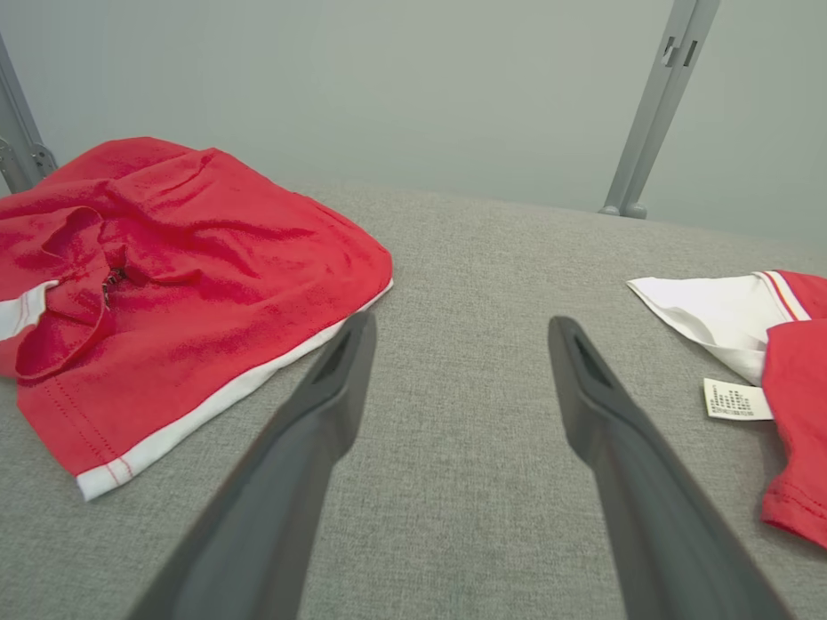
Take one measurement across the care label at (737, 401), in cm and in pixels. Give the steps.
Physical size ~ 3.4 cm
Endpoints: (705, 396), (768, 407)
Size in pixels = sqrt((768 - 705)**2 + (407 - 396)**2) = 64 px
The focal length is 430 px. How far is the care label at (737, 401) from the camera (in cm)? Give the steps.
Distance from the camera = focal length * physical size / size in pixels = 430 * 3.4 / 64 = 22.8 cm
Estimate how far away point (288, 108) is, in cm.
64.1
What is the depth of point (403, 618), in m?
0.152
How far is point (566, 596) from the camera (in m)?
0.161
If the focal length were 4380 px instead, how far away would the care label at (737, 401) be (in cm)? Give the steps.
Distance from the camera = focal length * physical size / size in pixels = 4380 * 3.4 / 64 = 232.7 cm
